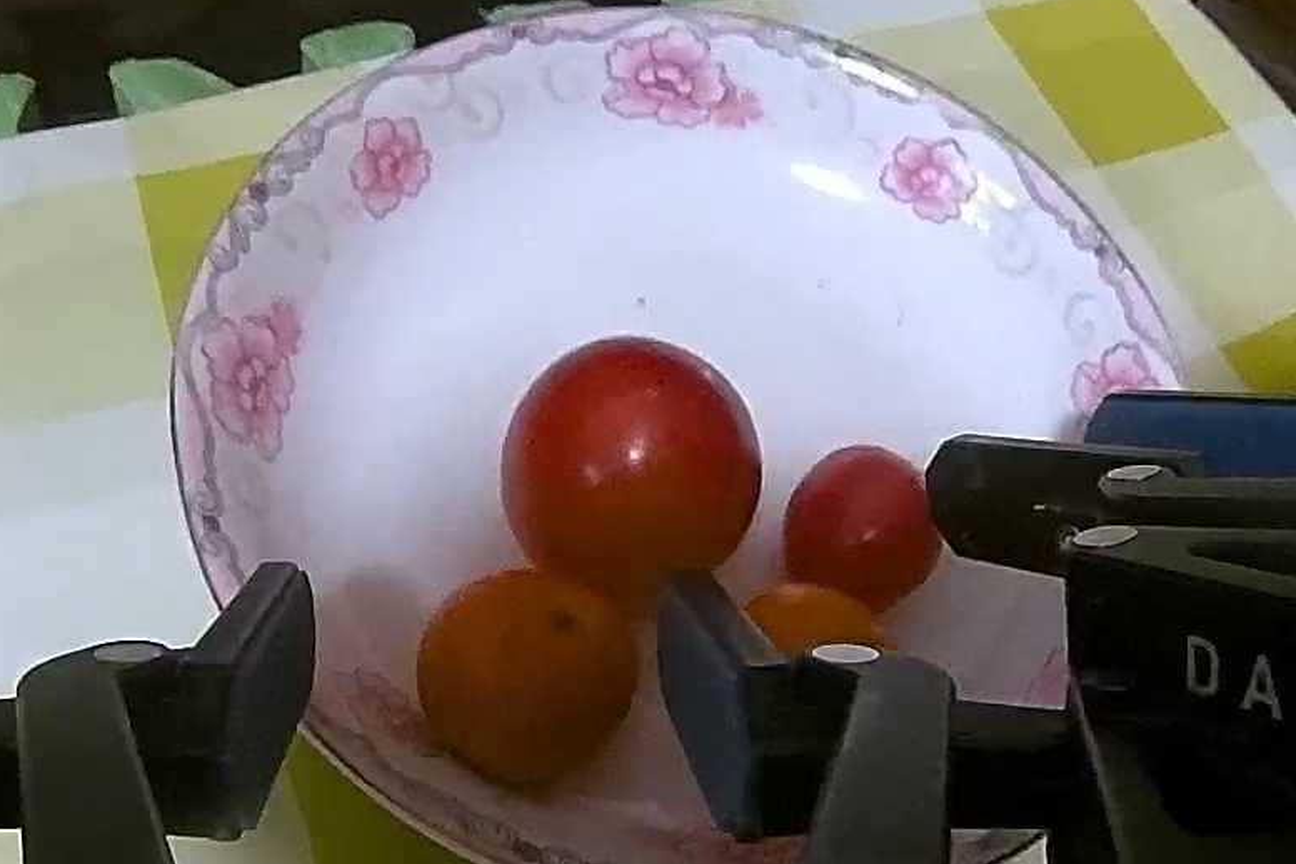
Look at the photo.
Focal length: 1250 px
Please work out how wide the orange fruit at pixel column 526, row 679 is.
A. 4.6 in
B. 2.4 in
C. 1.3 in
C
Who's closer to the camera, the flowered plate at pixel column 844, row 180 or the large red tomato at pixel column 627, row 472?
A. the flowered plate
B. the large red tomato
B
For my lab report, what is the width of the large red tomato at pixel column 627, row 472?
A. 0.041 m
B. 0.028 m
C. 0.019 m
A
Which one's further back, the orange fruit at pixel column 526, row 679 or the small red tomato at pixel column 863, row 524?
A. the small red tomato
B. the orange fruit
A
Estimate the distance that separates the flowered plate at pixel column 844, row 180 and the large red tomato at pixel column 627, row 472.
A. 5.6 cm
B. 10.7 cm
B
